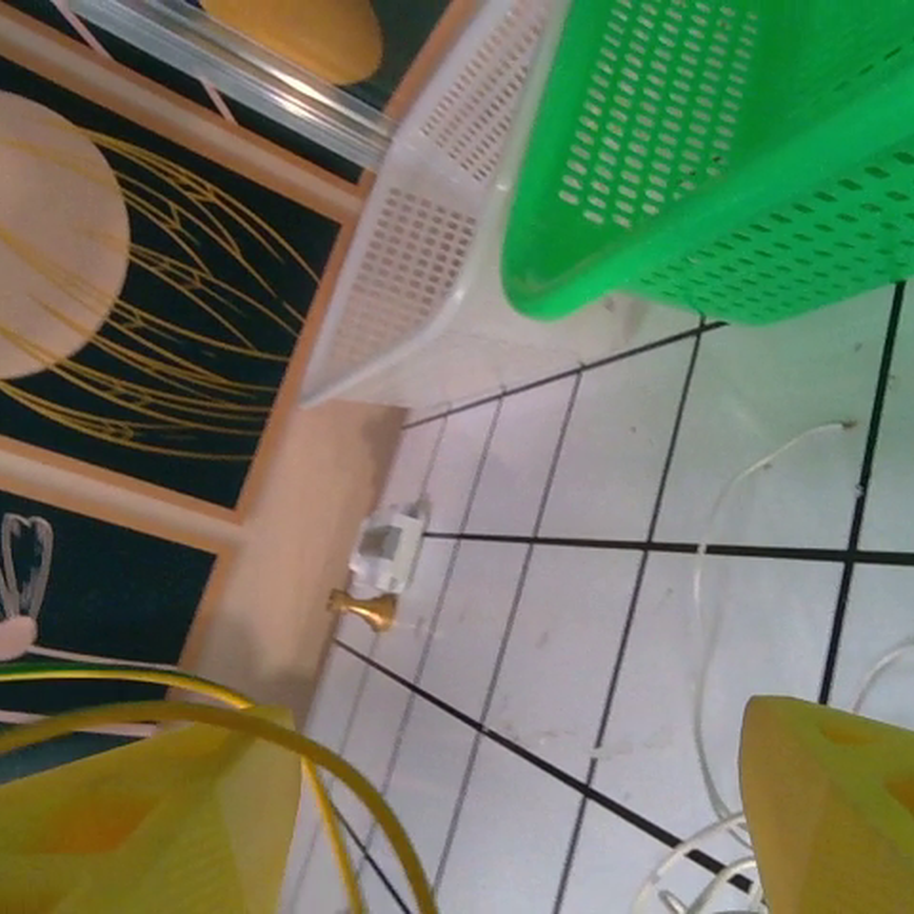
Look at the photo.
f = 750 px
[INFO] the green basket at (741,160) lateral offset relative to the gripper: Right: 52mm
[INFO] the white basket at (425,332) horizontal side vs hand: Left
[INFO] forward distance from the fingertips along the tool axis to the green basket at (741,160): 113mm
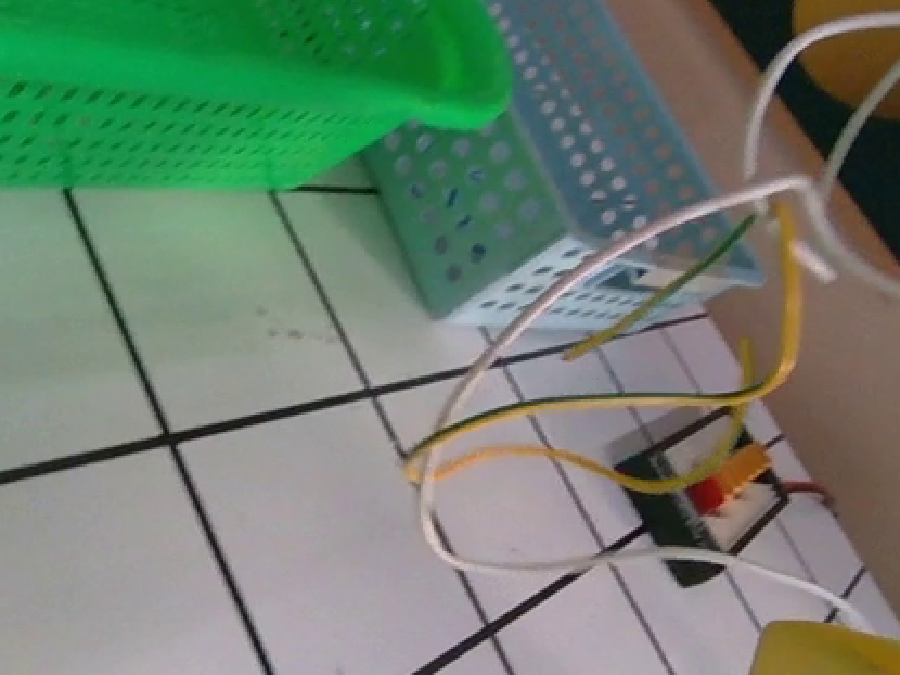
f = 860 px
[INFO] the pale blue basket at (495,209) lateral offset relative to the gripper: Right: 69mm
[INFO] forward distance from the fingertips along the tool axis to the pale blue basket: 284mm
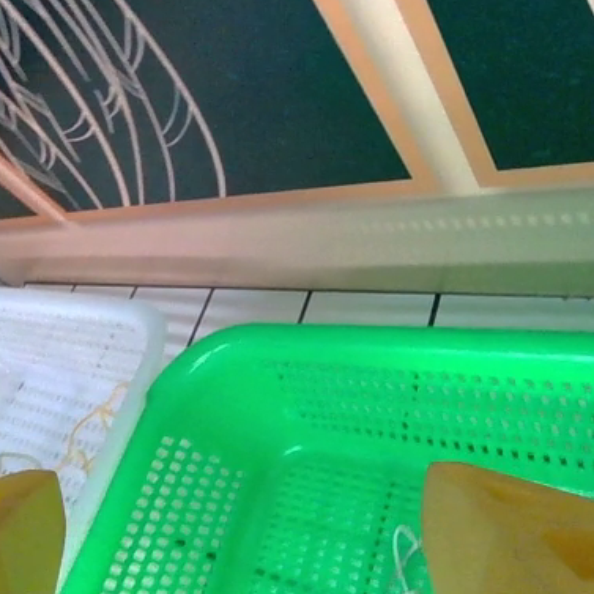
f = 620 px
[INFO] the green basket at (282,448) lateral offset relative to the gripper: Right: 34mm
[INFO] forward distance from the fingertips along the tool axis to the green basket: 233mm
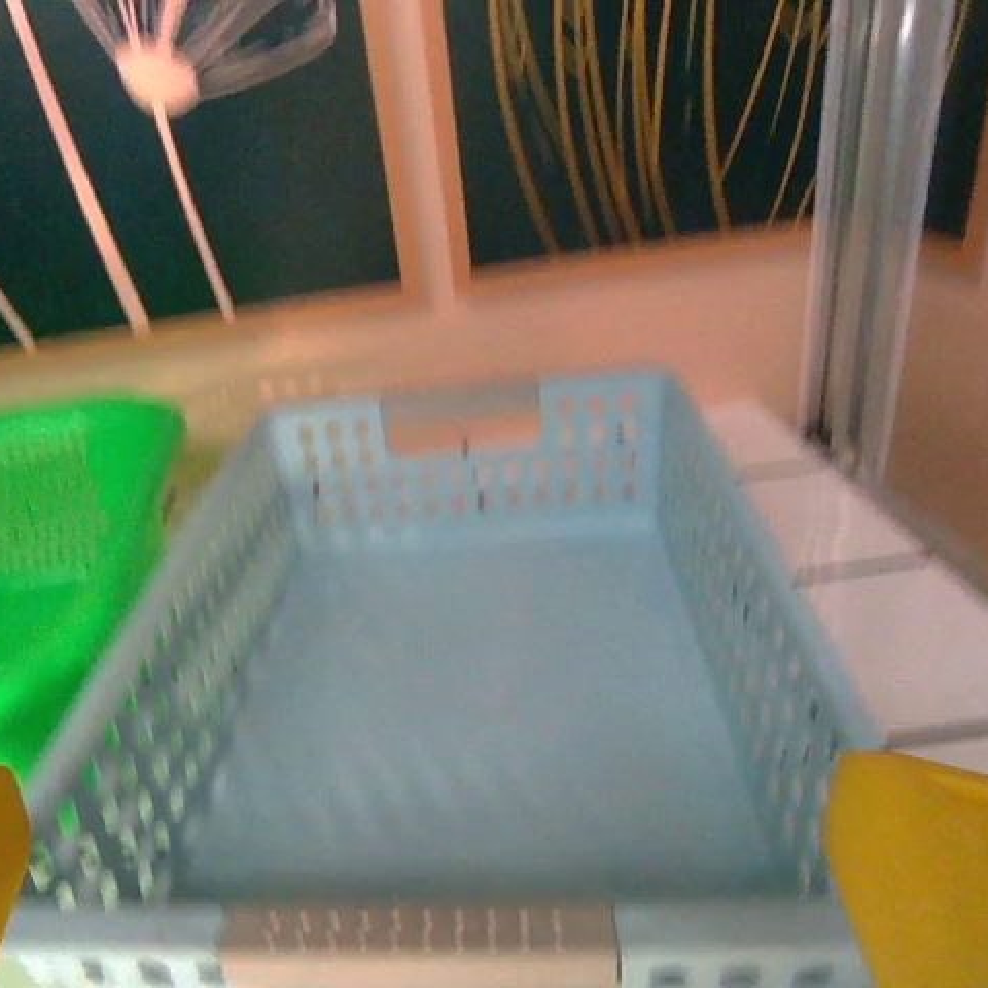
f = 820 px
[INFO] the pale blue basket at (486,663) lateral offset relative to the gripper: Right: 34mm
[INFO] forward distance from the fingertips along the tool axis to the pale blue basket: 210mm
